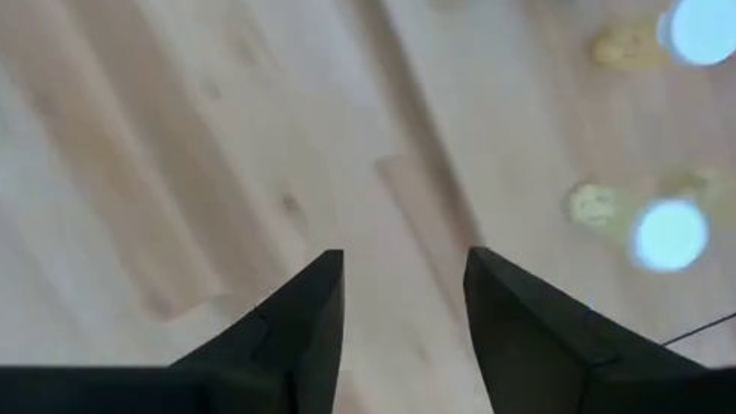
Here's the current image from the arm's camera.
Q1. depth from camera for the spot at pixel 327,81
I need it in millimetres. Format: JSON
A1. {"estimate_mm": 264}

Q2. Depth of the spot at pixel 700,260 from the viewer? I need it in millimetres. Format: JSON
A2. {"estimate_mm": 247}

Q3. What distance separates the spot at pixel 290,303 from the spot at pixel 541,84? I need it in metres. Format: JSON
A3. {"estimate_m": 0.190}

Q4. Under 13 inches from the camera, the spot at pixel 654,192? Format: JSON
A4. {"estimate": true}

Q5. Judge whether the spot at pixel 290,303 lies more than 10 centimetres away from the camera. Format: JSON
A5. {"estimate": false}

